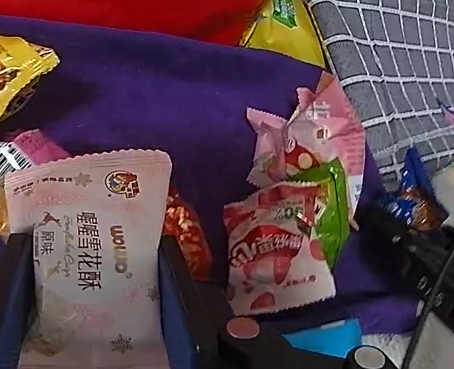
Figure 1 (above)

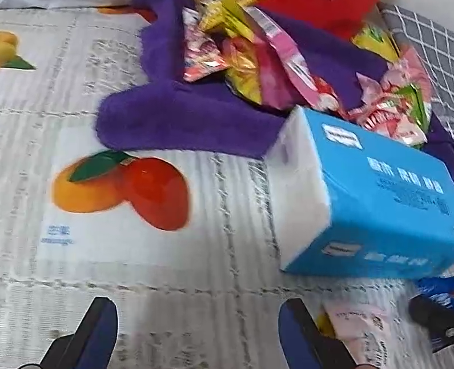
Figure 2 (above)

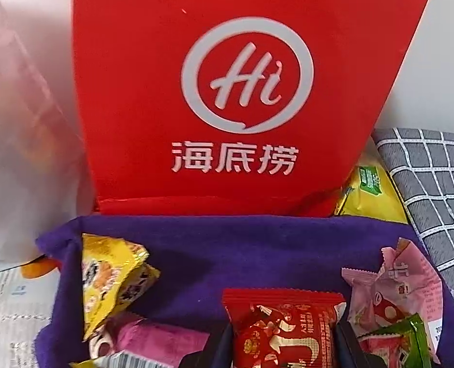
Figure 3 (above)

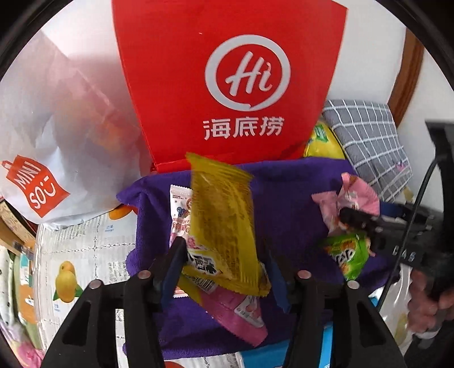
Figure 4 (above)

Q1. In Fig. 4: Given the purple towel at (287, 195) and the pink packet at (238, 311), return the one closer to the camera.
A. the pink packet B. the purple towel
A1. A

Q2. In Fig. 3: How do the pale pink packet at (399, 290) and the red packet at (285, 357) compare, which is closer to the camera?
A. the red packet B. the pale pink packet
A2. A

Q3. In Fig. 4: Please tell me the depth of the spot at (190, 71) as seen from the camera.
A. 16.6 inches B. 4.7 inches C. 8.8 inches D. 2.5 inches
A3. B

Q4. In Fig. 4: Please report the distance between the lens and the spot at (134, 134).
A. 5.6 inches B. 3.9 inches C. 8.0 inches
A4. C

